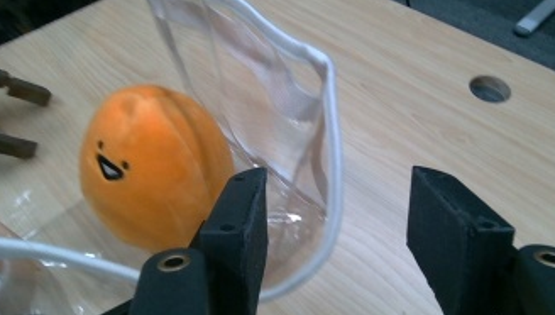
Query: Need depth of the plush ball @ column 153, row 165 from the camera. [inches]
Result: Estimated at 9.9 inches.
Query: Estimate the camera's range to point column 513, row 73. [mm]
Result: It's roughly 445 millimetres from the lens.
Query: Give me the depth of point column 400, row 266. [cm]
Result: 31.2 centimetres, roughly.
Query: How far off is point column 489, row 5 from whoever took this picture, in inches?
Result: Approximately 64.8 inches.
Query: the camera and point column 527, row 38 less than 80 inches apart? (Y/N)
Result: Y.
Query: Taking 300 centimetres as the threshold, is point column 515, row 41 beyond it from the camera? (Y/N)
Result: N.
